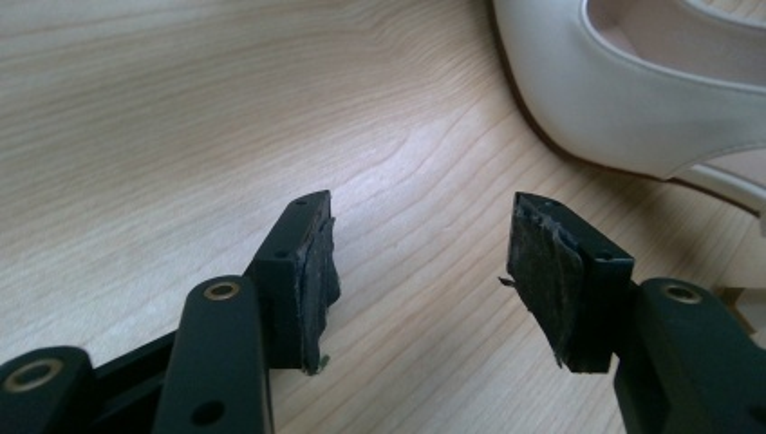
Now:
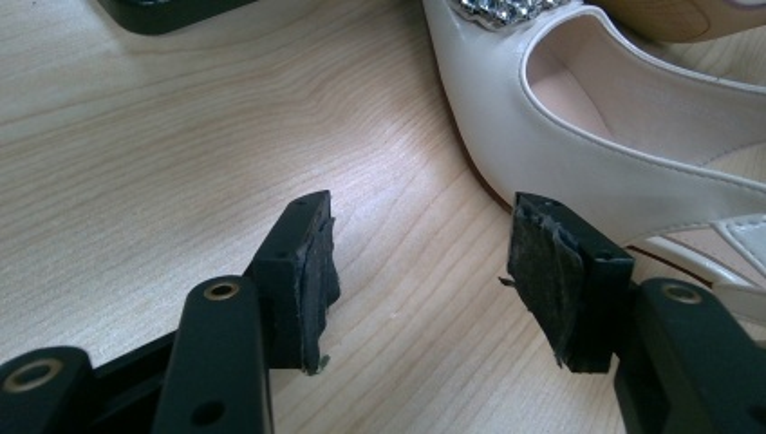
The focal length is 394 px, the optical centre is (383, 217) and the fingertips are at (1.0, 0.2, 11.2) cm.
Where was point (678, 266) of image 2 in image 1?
[723, 196]
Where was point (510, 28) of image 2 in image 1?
out of view
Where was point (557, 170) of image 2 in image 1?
[611, 102]
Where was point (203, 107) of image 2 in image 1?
[275, 27]
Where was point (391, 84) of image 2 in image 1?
[447, 26]
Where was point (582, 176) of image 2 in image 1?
[637, 106]
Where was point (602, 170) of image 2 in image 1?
[658, 98]
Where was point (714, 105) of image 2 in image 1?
out of view
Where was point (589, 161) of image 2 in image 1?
[646, 90]
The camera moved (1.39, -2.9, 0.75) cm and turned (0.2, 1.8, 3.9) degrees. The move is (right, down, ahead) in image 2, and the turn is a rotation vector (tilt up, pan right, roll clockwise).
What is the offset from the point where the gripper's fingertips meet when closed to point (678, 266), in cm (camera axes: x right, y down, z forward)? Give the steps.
Match in image 1: (723, 196)
Lens distortion: small
Without the rotation = (723, 196) rotated by (-0.2, -1.8, -3.9) degrees = (700, 176)
Disparity in y = 176 - 266 = -90 px
Pixels from centre = 176 - 217 = -41 px
Depth = (focal length * move down - pixels from centre * move ahead) / disparity = (394 * (-2.9) - (-41) * 0.75) / (-90) = (-1142.6 - (-30.75)) / (-90) = -1111.85 / (-90) = 12.4 cm
Right of the camera = (x - centre x) * depth / focal length = (678 - 383) * 12.4 / 394 = 9.3 cm
Down from the camera = (y - centre y) * depth / focal length = (266 - 217) * 12.4 / 394 = 1.5 cm
From the fingertips = (right, down, depth) - fingertips = (9.3, 1.5, 12.4) - (1.0, 0.2, 11.2) = (8.3, 1.3, 1.2) cm
Would closing now pinch that exact spot? no
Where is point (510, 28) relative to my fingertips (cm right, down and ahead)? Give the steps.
Match in image 1: out of view, so can't triangulate
Estimated depth: about 14.1 cm
Right of the camera = (x - centre x) * depth / focal length = (510 - 383) * 14.1 / 394 = 4.5 cm
Down from the camera = (y - centre y) * depth / focal length = (28 - 217) * 14.1 / 394 = -6.8 cm
From the fingertips = (right, down, depth) - fingertips = (4.5, -6.8, 14.1) - (1.0, 0.2, 11.2) = (3.5, -7.0, 2.9) cm
Would closing now pinch that exact spot? no
